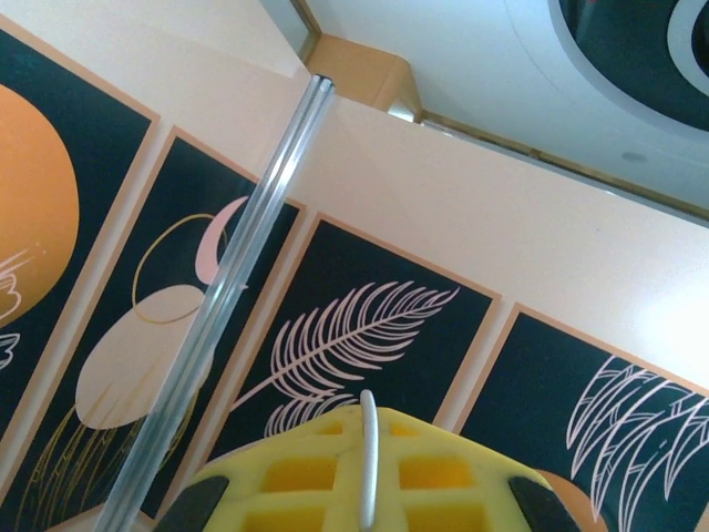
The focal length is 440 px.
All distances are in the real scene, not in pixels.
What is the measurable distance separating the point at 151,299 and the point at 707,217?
361.9 centimetres

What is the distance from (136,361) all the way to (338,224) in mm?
383

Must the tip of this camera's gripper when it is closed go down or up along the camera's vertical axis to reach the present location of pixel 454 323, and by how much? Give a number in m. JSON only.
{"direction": "down", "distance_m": 0.049}

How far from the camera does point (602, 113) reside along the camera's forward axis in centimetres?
246.3

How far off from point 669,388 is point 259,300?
622 mm

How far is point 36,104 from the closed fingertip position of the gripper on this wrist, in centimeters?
44.8

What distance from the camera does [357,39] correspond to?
118.33 inches

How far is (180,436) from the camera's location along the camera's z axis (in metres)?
0.781

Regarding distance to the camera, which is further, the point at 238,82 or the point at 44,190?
the point at 238,82

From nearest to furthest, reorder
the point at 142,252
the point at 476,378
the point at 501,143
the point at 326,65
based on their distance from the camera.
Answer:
the point at 142,252, the point at 476,378, the point at 326,65, the point at 501,143

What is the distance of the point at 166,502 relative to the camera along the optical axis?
2.547ft

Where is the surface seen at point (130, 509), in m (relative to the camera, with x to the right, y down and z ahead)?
(-0.394, 0.427, 0.770)

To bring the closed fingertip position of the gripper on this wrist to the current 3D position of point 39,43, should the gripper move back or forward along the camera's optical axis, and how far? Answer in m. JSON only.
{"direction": "forward", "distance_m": 0.277}

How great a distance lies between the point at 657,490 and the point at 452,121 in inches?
130.96

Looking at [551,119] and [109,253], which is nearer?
[109,253]

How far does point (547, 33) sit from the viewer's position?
2.055m

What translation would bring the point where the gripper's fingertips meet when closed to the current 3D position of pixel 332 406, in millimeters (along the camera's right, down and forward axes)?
(-33, 189, 617)

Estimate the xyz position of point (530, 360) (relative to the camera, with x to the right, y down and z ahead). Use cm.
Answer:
(25.8, 13.4, 63.3)

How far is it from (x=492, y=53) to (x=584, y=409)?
2.330m

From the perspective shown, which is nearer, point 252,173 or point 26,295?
point 26,295

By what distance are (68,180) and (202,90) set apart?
0.198 meters

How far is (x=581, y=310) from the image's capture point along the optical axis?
618mm

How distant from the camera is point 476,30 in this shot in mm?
2292

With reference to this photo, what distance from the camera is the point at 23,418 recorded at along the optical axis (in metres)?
0.525

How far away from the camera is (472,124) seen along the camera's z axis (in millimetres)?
3434

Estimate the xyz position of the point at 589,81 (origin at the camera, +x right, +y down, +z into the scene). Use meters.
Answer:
(1.230, -0.968, 2.247)

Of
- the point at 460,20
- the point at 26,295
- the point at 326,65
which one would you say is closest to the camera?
the point at 26,295
